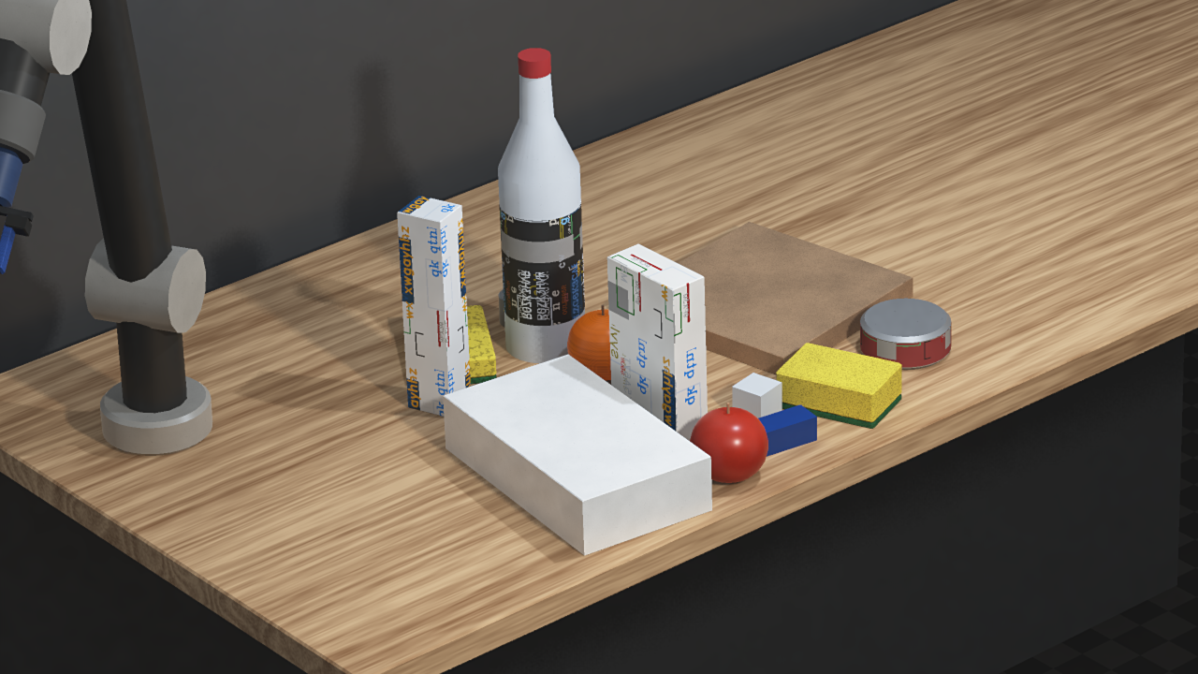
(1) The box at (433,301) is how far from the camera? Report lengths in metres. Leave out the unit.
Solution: 4.49
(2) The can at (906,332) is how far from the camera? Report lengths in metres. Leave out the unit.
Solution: 4.59
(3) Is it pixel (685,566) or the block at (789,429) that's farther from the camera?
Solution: pixel (685,566)
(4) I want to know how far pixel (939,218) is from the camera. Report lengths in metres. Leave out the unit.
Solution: 4.87
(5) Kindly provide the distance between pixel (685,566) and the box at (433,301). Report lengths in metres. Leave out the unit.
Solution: 1.00
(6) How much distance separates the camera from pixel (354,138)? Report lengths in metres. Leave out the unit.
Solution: 4.88
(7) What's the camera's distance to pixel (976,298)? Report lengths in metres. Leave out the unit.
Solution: 4.72
